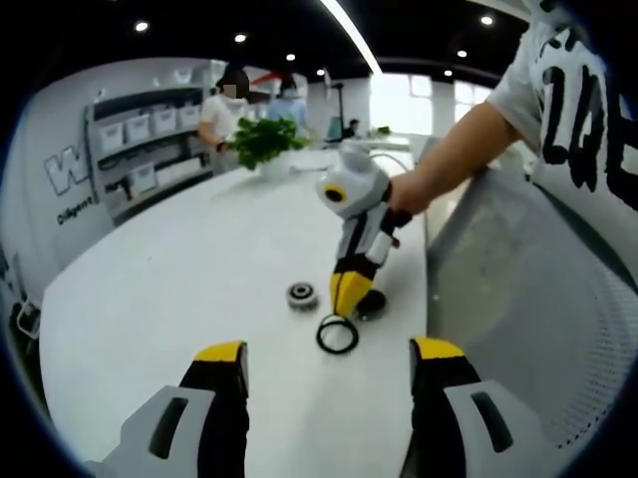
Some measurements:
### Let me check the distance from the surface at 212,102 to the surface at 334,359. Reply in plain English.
70.2 in

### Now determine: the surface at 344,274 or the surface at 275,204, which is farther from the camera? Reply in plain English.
The surface at 275,204 is more distant.

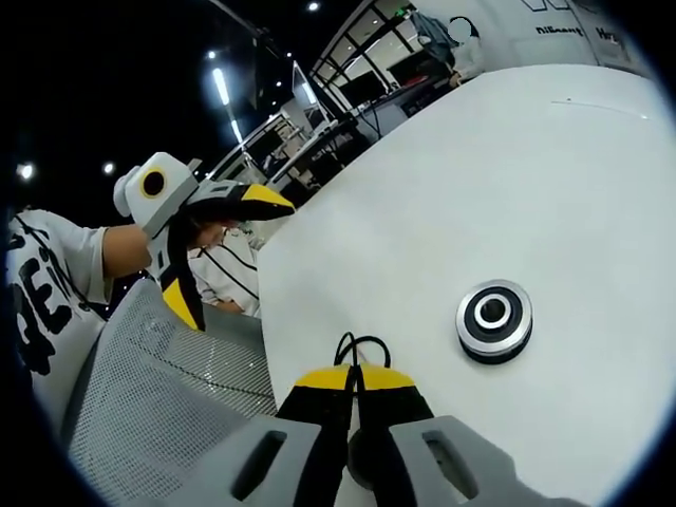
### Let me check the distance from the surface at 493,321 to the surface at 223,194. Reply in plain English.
8.7 in

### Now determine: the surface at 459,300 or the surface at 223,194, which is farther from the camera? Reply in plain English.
The surface at 223,194 is more distant.

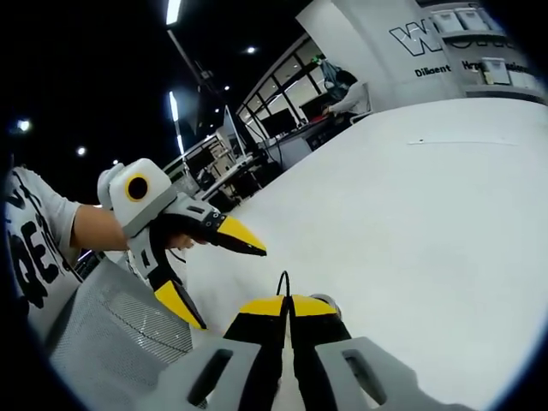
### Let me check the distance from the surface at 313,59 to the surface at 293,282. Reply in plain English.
152.4 in

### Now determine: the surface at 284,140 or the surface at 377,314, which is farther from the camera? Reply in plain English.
The surface at 284,140 is more distant.

